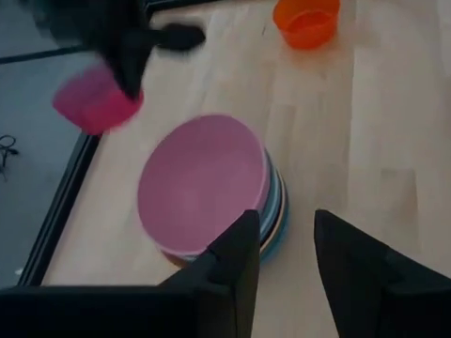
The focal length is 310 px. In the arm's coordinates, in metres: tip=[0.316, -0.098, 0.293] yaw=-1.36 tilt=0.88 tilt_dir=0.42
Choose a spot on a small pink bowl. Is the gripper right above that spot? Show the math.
Small pink bowl: pixel (205, 181)
Where the gripper would land: (332, 305)
Offset right in the image ≈ -0.121 m
Offset up in the image ≈ 0.121 m
Image right, in the arm's axes = (cos(yaw), sin(yaw)) = (cos(-1.36), sin(-1.36)) = (0.209, -0.978)
Image up, in the arm's axes = (-sin(yaw), cos(yaw)) = (0.978, 0.209)
Move = offset right * image right + offset up * image up = -0.121 * (0.209, -0.978) + 0.121 * (0.978, 0.209) = (0.093, 0.144) m
Target = tip + move = (0.316, -0.098) + (0.093, 0.144) = (0.409, 0.046) m
Length of the move = sqrt(0.093^2 + 0.144^2) = 0.171 m
Lined up (within 0.02 m)? 0.171 >= 0.02, so no
